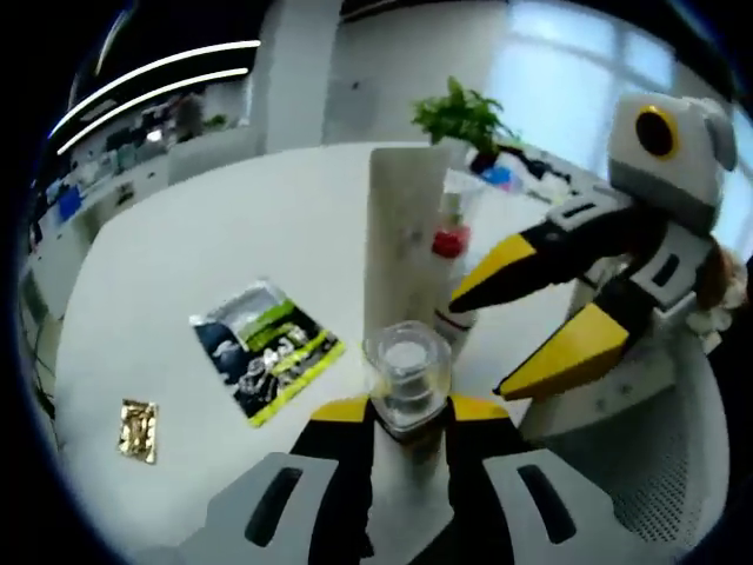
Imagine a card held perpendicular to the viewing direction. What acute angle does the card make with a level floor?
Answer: Approximately 50°.
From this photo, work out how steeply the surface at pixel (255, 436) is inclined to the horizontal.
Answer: Approximately 0°.
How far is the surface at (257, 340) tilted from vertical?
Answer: Approximately 88°.
